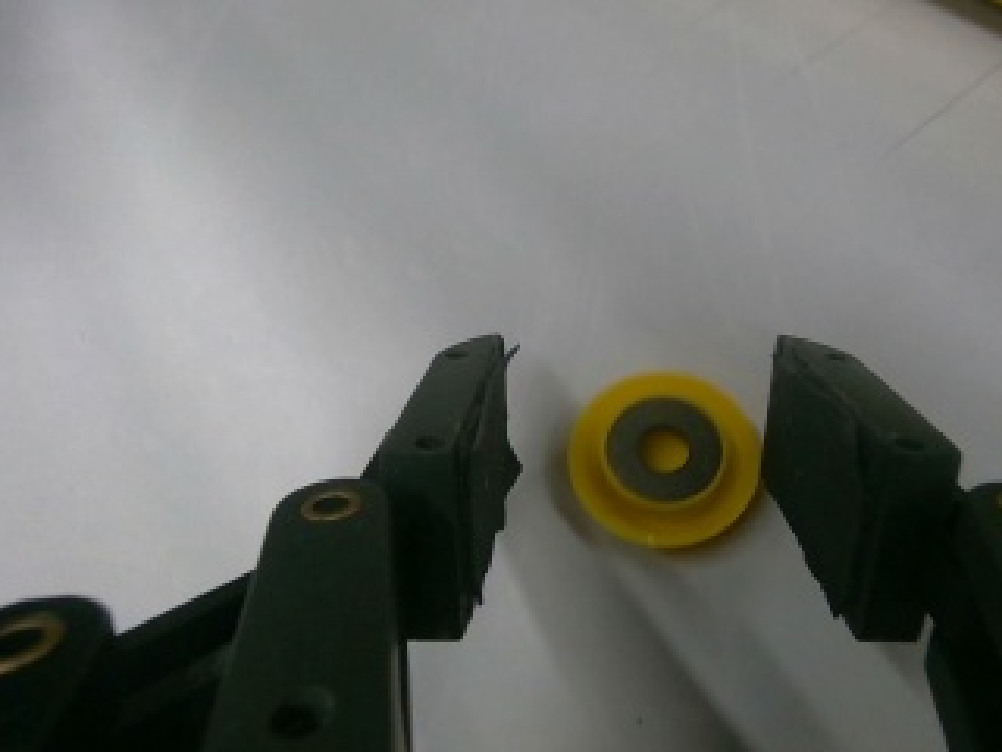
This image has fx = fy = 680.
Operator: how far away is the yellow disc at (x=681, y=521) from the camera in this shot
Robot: 10.3 centimetres from the camera.
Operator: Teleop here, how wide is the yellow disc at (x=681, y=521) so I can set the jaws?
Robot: I'd say 3.0 centimetres.
